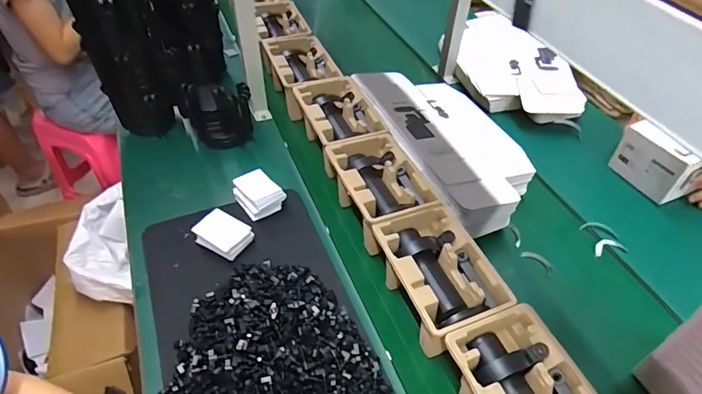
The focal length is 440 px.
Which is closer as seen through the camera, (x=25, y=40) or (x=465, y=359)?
(x=465, y=359)

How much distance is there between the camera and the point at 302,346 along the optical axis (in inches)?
25.37

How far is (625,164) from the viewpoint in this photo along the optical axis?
980 millimetres

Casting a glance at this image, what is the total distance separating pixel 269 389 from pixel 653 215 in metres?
0.902

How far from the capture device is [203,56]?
1039 millimetres

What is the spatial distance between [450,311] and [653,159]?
0.644m

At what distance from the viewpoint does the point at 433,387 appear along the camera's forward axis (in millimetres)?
661

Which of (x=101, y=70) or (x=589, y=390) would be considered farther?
(x=101, y=70)

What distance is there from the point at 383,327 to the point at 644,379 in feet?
1.374

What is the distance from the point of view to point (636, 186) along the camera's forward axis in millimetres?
970

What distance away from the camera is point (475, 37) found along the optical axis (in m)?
1.294

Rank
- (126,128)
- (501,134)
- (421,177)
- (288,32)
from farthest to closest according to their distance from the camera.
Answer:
(288,32) > (126,128) > (501,134) > (421,177)

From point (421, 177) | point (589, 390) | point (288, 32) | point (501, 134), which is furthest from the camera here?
point (288, 32)

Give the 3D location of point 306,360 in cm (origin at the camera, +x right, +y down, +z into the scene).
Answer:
(-6.3, 23.8, 63.0)

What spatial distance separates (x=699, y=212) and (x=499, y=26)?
28.81 inches

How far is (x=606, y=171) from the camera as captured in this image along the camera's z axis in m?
1.031

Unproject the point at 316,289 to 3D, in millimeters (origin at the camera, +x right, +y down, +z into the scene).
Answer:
(-57, 159, 749)

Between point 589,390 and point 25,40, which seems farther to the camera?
point 25,40

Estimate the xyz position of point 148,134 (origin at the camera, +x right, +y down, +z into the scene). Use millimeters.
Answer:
(-464, -142, 1054)

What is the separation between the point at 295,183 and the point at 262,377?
0.436 metres

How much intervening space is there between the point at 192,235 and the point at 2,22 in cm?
91.2

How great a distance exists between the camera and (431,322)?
615mm

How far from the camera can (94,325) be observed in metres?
1.116
